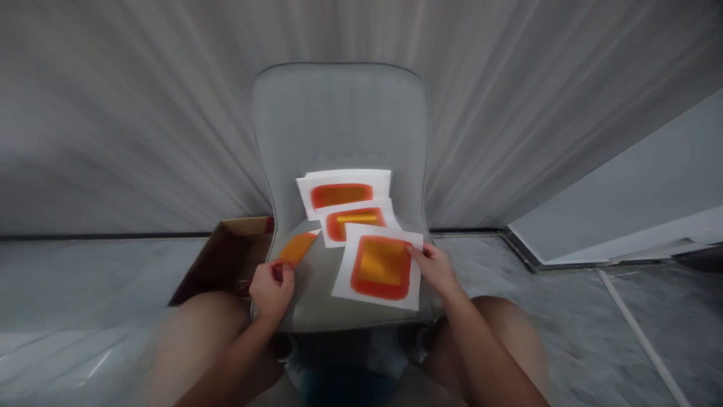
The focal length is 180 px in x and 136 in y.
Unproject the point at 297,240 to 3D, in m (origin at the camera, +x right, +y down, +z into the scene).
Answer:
(-0.168, 0.133, 0.478)

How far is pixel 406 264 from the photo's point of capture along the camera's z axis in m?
0.401

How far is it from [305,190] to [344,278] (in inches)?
12.17

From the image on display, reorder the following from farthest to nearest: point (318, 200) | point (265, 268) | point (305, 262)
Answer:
point (318, 200) > point (305, 262) > point (265, 268)

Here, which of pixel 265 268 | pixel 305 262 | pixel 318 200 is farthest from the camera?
pixel 318 200

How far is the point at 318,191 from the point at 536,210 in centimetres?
105.9

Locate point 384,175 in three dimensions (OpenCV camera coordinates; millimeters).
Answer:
(69, -102, 479)

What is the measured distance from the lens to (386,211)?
538 mm

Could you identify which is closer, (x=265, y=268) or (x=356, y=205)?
(x=265, y=268)

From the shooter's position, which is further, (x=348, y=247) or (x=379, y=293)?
(x=348, y=247)

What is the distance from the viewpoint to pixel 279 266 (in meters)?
0.401

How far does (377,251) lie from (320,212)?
23.4cm

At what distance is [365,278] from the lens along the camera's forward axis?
40.9 cm

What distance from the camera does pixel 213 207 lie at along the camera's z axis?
2.620 ft

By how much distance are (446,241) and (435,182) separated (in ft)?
1.771

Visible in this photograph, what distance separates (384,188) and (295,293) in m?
0.396

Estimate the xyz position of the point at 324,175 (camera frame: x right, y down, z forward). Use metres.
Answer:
(-0.092, -0.098, 0.467)

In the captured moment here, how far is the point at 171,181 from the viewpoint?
654mm

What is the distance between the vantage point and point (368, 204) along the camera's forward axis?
1.742 feet

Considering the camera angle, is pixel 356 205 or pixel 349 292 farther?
pixel 356 205

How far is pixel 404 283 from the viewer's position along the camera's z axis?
397 mm

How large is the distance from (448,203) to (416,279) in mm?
551

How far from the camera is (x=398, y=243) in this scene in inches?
16.11
